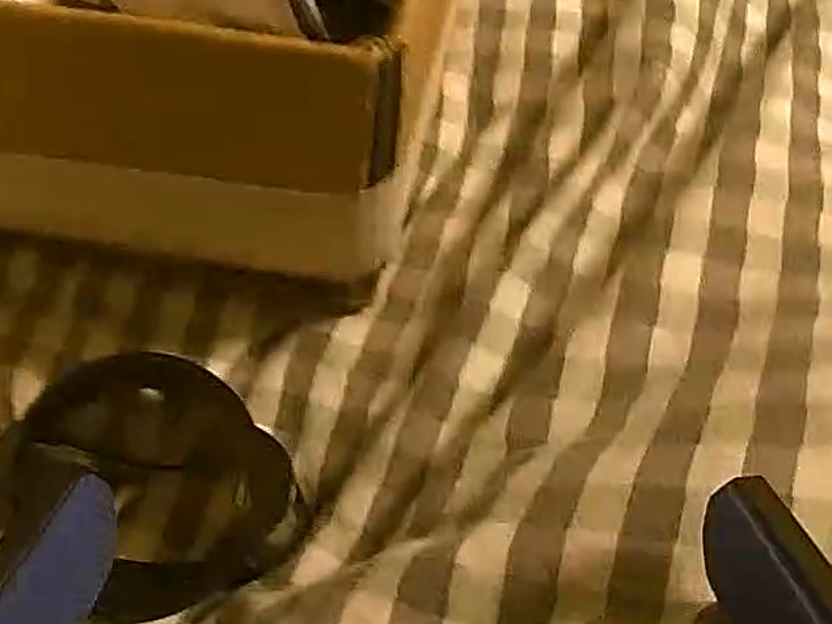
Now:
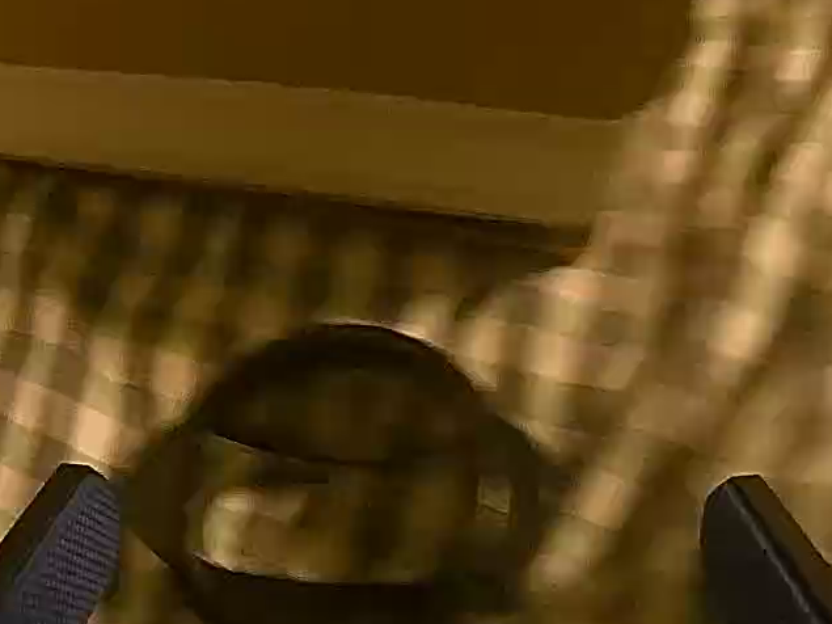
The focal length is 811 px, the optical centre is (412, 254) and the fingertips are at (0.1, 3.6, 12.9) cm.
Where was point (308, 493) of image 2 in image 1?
[131, 491]
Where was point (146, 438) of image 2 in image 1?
out of view
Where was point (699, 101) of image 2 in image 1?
[477, 175]
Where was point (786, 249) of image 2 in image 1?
[524, 300]
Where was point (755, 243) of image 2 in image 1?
[501, 295]
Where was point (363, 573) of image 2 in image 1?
[171, 557]
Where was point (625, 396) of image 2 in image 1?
[383, 420]
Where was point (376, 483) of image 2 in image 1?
[186, 484]
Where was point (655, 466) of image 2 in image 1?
[402, 476]
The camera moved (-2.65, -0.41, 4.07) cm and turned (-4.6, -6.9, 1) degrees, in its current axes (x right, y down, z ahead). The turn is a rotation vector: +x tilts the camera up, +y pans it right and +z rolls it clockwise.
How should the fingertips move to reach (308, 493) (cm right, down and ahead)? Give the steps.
Same point in image 1: (131, 491)
Lens distortion: too large to triangulate
Depth by eye: about 17.3 cm
Right of the camera: about -2.3 cm
Down from the camera: about 5.3 cm
Offset = (right, down, depth) - fingertips = (-2.3, 5.3, 17.3) - (0.1, 3.6, 12.9) = (-2.4, 1.7, 4.4) cm
Between the fingers? no
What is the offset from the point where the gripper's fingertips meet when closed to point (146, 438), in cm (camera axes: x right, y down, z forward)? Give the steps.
Same point in image 1: out of view, so can't triangulate
Depth by eye: about 17.3 cm
Right of the camera: about -6.0 cm
Down from the camera: about 4.2 cm
Offset = (right, down, depth) - fingertips = (-6.0, 4.2, 17.3) - (0.1, 3.6, 12.9) = (-6.1, 0.6, 4.4) cm
Between the fingers? no
